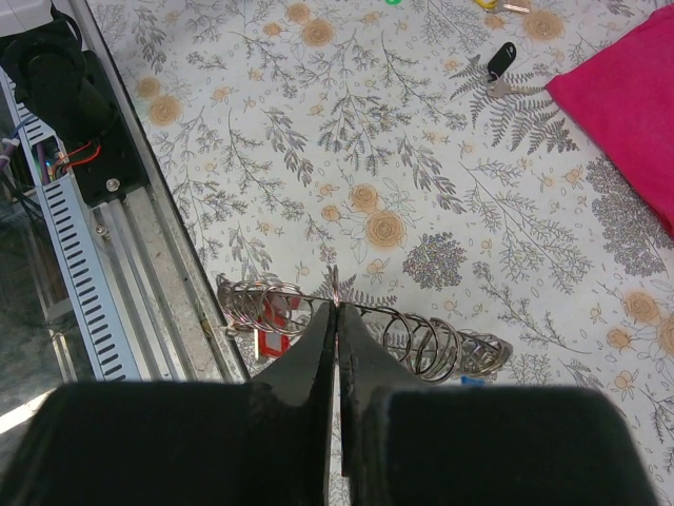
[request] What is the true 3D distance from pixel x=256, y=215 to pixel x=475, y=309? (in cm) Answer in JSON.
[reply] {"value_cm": 23.8}
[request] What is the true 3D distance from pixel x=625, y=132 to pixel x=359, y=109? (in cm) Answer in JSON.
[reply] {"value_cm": 27.5}
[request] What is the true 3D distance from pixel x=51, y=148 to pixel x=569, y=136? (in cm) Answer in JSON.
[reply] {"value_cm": 57.7}
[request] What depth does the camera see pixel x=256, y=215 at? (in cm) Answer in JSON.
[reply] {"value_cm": 43.0}
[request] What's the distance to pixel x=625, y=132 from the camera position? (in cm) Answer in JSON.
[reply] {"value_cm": 41.5}
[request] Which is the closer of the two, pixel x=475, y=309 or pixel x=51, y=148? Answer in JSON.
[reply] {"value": "pixel x=475, y=309"}
